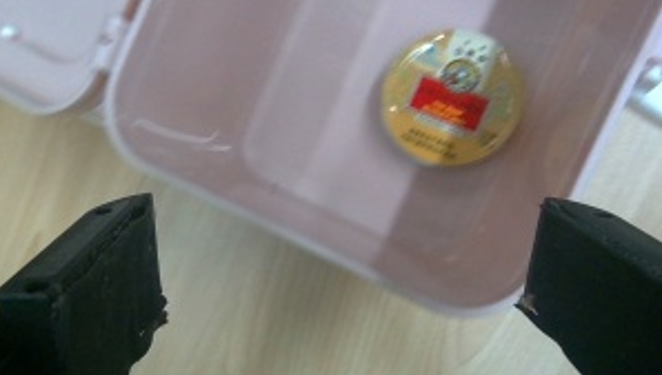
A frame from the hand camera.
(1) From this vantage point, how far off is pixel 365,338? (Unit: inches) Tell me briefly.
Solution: Its depth is about 11.0 inches.
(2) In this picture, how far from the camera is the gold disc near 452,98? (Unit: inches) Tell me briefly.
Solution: That's 10.5 inches.
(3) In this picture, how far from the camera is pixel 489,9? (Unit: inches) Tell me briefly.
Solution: It's roughly 10.8 inches from the lens.
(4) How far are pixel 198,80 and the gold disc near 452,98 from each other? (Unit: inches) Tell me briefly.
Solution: They're about 5.3 inches apart.
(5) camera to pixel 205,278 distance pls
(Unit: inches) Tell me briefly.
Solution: Somewhere near 11.5 inches.
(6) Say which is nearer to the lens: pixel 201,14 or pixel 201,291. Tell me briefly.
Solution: Pixel 201,14 is closer.
